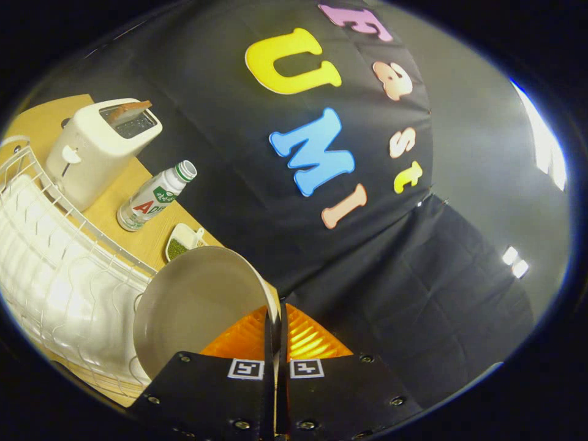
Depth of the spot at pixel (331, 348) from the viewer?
Somewhere near 80 millimeters.
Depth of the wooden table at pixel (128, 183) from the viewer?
Somewhere near 344 millimeters.
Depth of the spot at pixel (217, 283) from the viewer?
Somewhere near 185 millimeters.
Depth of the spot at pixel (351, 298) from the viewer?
Somewhere near 1036 millimeters.
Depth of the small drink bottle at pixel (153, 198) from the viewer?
Somewhere near 270 millimeters.
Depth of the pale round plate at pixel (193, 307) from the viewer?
Somewhere near 178 millimeters.
